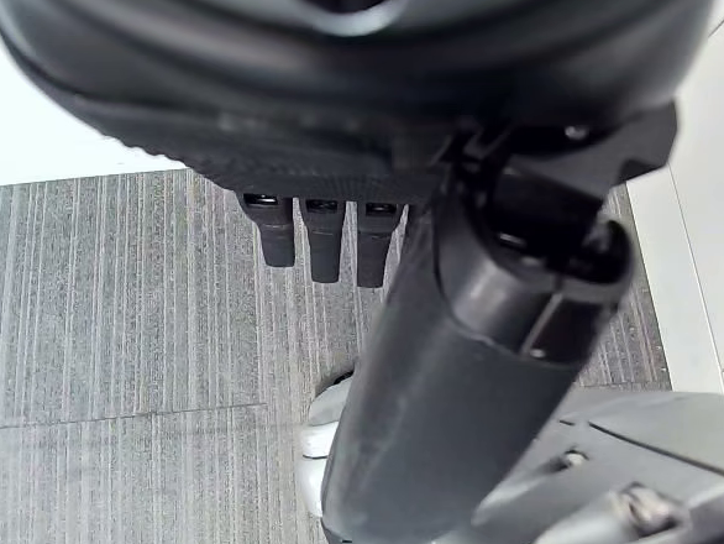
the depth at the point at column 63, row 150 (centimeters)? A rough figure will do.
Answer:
65 centimetres
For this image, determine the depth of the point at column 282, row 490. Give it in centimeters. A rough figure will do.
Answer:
59 centimetres
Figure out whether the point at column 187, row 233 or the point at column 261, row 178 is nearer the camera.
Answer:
The point at column 261, row 178
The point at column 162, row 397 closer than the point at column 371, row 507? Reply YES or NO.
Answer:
NO
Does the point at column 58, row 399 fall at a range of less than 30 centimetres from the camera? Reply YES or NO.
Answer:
NO
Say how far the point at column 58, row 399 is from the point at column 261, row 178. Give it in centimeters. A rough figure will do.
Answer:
78 centimetres
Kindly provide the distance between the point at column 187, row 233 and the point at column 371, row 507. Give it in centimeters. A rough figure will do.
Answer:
70 centimetres
